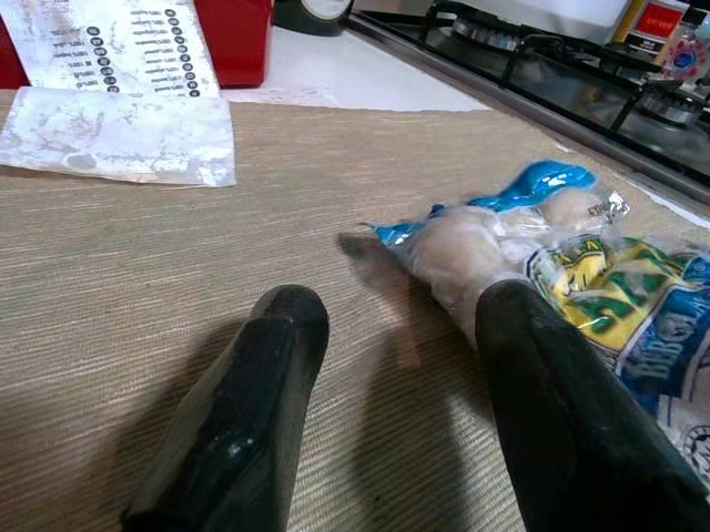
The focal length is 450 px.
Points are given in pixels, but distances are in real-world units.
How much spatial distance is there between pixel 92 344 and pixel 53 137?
85mm

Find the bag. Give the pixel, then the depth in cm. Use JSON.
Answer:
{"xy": [589, 267], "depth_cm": 13.9}

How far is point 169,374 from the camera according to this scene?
10.6 centimetres

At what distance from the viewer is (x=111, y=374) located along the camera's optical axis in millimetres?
103

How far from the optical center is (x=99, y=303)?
0.12 m

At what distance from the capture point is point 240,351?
2.82 inches

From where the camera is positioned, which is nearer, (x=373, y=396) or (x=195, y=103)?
(x=373, y=396)

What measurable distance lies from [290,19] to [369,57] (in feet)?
0.25

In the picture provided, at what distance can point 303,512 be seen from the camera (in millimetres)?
88

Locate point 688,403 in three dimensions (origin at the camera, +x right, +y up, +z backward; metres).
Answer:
(0.078, -0.032, -0.106)

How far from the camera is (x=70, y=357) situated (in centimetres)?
10.4

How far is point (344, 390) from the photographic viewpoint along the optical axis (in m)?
0.11

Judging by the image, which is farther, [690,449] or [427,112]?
[427,112]

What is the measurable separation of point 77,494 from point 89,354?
0.03m

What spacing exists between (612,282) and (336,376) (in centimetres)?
8.5

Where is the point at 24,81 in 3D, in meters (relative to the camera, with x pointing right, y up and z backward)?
(-0.127, 0.071, -0.168)

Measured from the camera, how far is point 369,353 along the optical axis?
12.4 centimetres

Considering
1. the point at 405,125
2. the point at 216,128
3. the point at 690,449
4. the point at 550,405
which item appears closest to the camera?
the point at 550,405
